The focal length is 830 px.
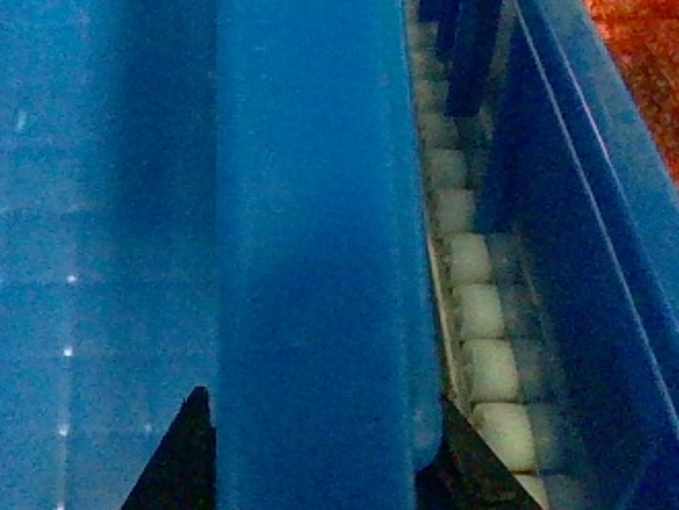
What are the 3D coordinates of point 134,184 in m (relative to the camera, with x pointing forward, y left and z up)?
(0.235, 0.060, 0.021)

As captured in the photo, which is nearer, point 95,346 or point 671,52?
point 95,346

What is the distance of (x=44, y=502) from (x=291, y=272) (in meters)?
0.17

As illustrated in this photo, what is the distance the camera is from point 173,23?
256 millimetres

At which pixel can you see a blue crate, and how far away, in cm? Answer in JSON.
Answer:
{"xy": [599, 188], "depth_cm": 24.8}

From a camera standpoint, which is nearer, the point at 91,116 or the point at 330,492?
the point at 330,492

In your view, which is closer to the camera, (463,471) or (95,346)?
(463,471)

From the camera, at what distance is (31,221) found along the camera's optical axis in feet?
0.74

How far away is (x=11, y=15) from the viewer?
0.24 meters

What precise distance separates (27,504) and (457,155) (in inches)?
10.15

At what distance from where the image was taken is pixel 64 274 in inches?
8.74

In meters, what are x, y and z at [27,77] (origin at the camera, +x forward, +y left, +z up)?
(0.240, 0.095, 0.054)

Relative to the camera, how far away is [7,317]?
21.6 cm

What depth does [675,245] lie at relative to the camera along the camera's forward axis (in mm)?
222

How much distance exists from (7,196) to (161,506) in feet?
0.59

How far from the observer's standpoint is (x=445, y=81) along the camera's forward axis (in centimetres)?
39.6

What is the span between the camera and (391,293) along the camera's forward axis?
70mm

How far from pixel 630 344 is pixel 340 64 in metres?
0.17
